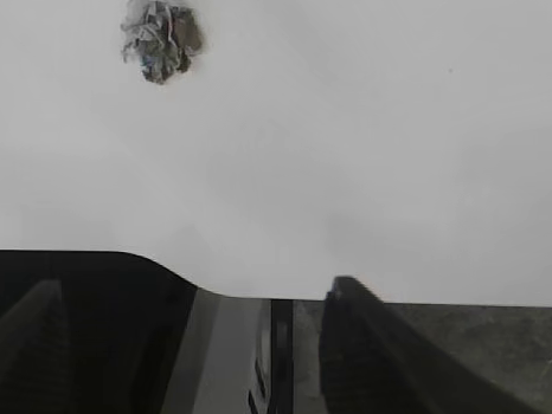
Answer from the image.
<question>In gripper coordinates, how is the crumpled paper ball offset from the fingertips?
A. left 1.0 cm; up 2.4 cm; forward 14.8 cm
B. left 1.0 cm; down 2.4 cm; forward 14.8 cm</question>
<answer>A.</answer>
